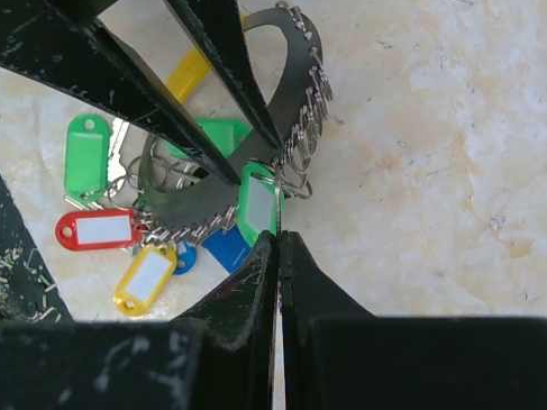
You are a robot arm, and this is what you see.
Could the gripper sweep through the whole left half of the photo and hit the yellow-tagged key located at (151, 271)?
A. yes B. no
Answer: A.
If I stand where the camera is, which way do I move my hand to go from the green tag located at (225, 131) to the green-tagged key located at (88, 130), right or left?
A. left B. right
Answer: A.
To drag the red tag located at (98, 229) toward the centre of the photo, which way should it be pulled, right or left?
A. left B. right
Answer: B.
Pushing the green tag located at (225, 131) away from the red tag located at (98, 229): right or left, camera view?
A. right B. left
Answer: A.
